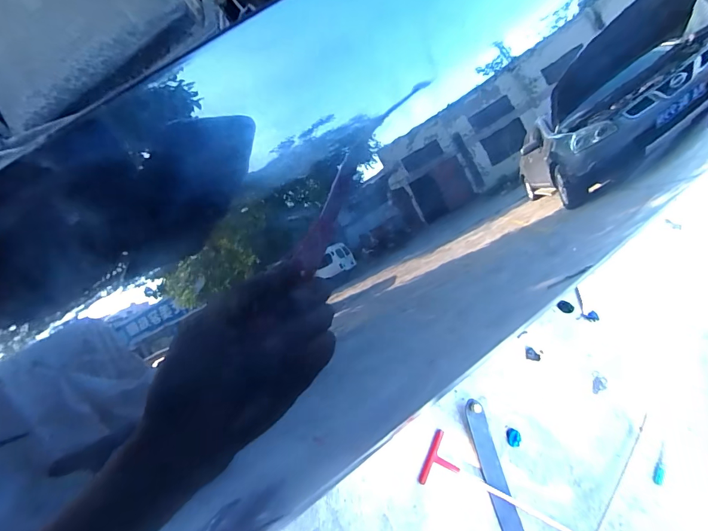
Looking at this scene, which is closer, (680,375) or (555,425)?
(555,425)

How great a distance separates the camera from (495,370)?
1063 millimetres

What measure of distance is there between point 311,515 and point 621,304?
1.108 metres

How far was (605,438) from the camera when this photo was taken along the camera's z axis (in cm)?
106.4

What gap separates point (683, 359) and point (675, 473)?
35.1cm

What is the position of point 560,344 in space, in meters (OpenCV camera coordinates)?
(0.608, 0.233, 1.123)

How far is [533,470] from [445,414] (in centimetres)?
26.8

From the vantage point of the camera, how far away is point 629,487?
1026 millimetres

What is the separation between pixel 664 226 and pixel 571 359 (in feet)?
2.215

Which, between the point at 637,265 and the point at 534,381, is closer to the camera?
the point at 534,381

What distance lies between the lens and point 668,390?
1.168 m

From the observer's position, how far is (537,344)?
1113 millimetres

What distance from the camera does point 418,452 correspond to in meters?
0.977

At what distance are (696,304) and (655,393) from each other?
1.225 feet

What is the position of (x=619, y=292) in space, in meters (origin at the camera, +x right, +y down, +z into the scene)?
(0.856, 0.088, 1.230)

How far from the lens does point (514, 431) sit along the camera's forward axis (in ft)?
3.349

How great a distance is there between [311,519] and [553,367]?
767mm

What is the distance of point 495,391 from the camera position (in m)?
1.043

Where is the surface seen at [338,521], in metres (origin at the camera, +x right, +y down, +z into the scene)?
(-0.037, 0.596, 0.889)

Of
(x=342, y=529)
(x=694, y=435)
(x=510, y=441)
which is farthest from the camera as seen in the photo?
(x=694, y=435)

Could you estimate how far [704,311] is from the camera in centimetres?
127.5

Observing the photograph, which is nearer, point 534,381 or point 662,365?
point 534,381

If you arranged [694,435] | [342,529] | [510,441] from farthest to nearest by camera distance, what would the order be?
[694,435] → [510,441] → [342,529]
